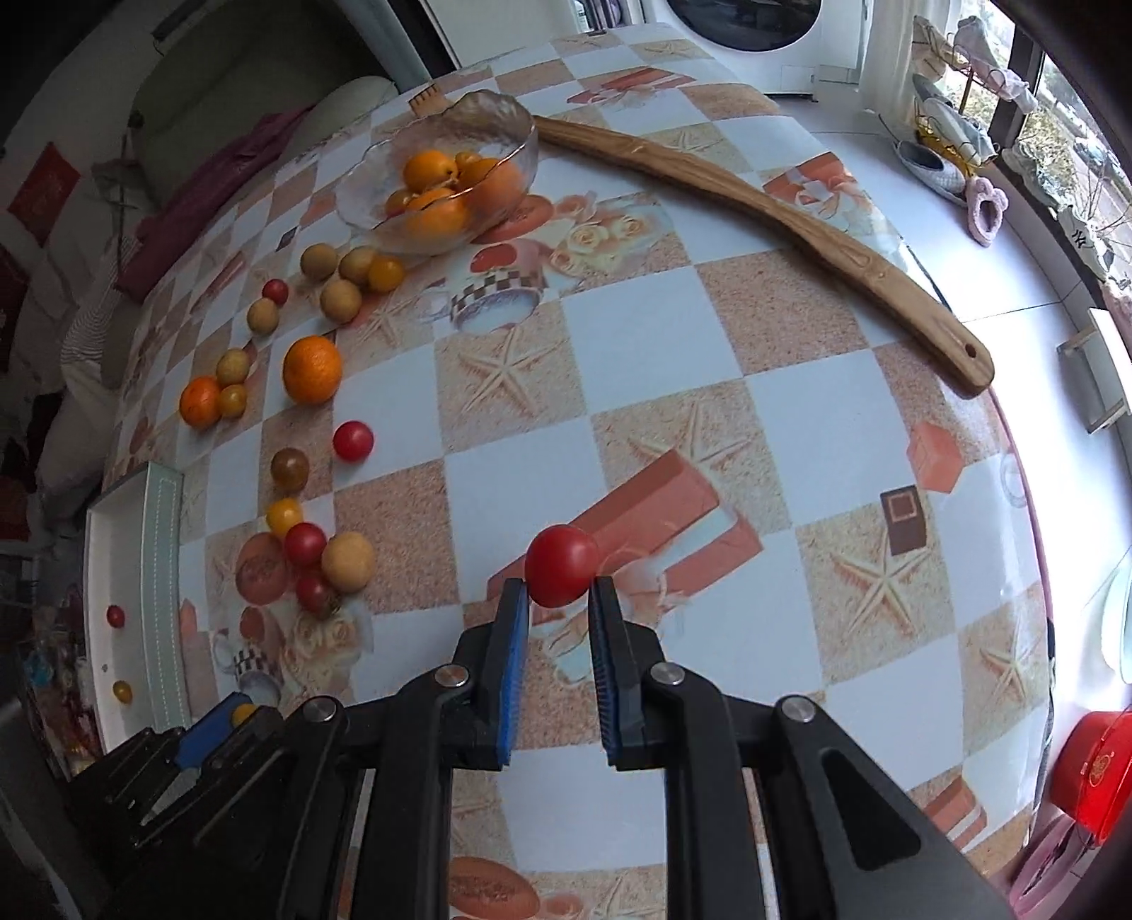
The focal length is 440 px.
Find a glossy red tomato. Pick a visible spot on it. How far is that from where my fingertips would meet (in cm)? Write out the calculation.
Where the fingertips would meet: pixel (558, 603), depth ≈ 12.9 cm
Glossy red tomato: pixel (561, 575), depth ≈ 11.3 cm
Ahead = object depth - fingertip depth = 11.3 - 12.9 = -1.6 cm
Right of the fingertips ≈ 0.0 cm
Down from the fingertips ≈ -1.2 cm
Total distance = sqrt(ahead^2 + right^2 + down^2) = sqrt((-1.6)^2 + 0.0^2 + (-1.2)^2) = 2.0 cm
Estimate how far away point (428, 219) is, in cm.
17.4
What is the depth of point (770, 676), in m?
0.132
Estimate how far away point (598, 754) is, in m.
0.140
